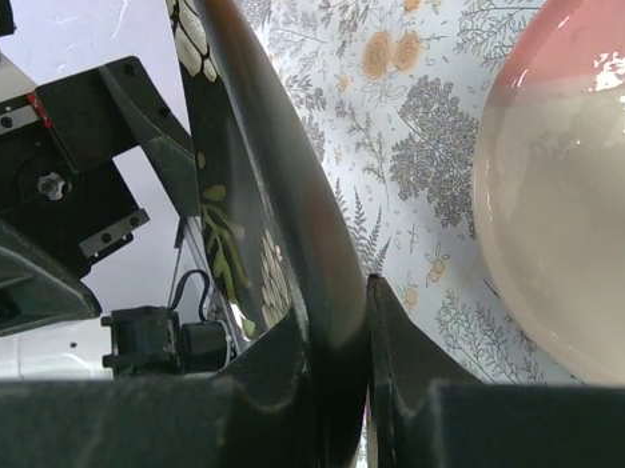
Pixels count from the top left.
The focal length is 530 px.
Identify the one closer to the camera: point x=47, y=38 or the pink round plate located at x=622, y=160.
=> Pretty sure it's the pink round plate located at x=622, y=160.
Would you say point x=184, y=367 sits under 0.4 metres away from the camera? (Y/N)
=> N
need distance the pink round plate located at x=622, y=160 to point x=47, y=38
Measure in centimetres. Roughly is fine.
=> ~70 centimetres
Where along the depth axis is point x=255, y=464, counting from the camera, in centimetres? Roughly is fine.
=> Somewhere near 4 centimetres.
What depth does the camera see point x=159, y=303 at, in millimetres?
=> Its depth is about 983 millimetres.
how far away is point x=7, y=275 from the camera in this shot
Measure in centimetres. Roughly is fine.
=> 26 centimetres from the camera.
